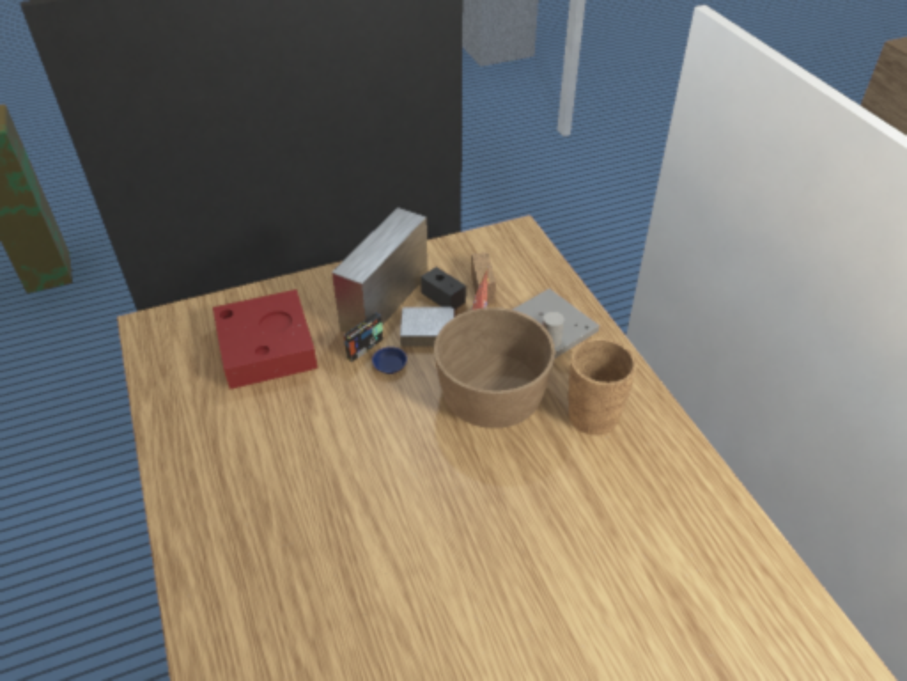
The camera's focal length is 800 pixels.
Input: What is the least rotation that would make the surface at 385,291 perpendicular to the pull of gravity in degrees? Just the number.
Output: 90
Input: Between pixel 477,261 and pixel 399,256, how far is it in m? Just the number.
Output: 0.141
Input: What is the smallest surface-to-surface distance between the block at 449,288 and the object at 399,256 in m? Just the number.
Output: 0.014
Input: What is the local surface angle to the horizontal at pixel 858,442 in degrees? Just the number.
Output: 90
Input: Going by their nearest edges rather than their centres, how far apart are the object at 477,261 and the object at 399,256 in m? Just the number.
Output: 0.072
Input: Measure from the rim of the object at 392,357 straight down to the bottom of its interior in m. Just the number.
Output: 0.010
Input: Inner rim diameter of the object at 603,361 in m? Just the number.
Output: 0.076
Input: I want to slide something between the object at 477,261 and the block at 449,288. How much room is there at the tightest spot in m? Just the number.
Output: 0.017
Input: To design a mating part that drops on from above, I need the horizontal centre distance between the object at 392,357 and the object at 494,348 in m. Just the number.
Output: 0.159
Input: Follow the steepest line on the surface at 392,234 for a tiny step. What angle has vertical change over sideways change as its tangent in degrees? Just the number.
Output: 1
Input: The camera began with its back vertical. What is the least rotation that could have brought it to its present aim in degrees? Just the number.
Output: 45
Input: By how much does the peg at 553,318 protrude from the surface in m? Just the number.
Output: 0.047
